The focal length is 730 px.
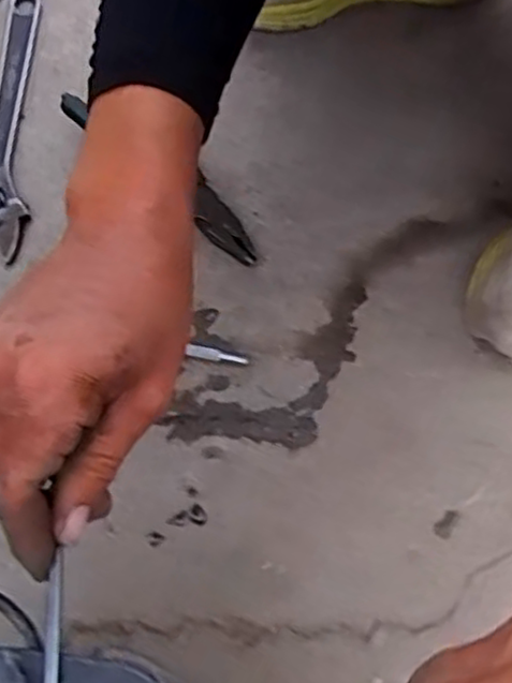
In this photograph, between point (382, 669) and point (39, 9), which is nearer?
point (382, 669)

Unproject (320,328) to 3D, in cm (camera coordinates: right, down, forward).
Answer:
(4.8, -1.1, 55.5)

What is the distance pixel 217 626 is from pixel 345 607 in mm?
86

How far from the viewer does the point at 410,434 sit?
1.798 ft

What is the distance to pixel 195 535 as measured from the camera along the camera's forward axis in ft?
1.684

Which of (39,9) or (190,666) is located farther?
(39,9)

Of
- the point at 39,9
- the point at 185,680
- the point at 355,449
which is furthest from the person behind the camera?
the point at 39,9

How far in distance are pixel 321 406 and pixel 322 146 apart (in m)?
0.216

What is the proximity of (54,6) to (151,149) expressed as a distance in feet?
1.287

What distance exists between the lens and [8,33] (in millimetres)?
582

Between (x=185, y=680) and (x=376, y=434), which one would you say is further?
(x=376, y=434)

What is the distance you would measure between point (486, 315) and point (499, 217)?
0.313 feet

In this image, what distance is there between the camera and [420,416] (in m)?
0.552

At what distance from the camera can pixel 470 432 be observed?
0.552 m

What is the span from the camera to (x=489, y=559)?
529 mm

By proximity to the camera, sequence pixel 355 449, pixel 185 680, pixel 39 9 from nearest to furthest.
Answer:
pixel 185 680
pixel 355 449
pixel 39 9

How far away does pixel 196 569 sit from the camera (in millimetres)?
509

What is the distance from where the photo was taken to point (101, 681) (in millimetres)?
268

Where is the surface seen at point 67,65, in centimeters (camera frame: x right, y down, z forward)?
(-15.6, -22.9, 58.7)

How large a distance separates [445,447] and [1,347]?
0.380 metres

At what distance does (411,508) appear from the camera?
53.2cm

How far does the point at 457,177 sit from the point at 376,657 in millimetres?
363

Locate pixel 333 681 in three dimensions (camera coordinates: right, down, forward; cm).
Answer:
(5.0, 22.1, 49.9)
